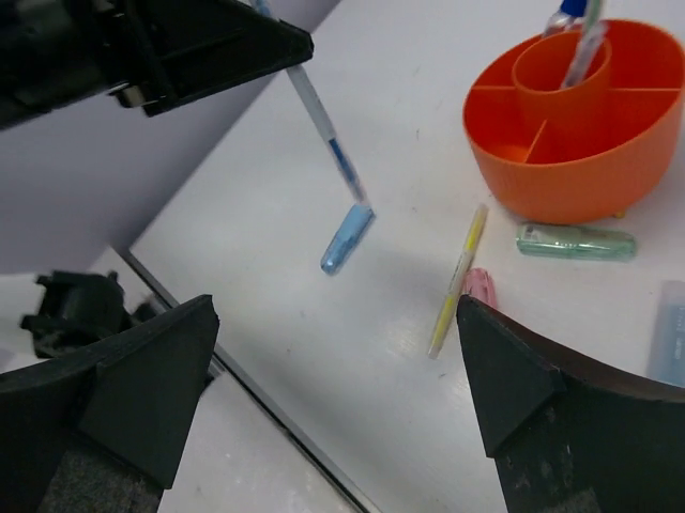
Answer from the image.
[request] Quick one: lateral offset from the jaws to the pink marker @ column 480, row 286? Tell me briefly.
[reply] Just about 11.2 centimetres right.
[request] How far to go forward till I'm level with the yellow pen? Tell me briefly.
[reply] Looks like 13.8 centimetres.
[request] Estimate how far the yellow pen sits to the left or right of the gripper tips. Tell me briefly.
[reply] Estimate: 9.8 centimetres right.
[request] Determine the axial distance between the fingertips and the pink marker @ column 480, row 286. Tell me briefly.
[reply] Looks like 12.4 centimetres.
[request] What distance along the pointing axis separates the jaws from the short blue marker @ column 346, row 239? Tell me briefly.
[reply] Approx. 21.7 centimetres.
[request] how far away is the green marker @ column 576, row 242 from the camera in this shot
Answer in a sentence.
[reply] That's 33.0 centimetres.
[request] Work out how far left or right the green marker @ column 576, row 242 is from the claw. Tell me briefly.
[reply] Should be 18.2 centimetres right.
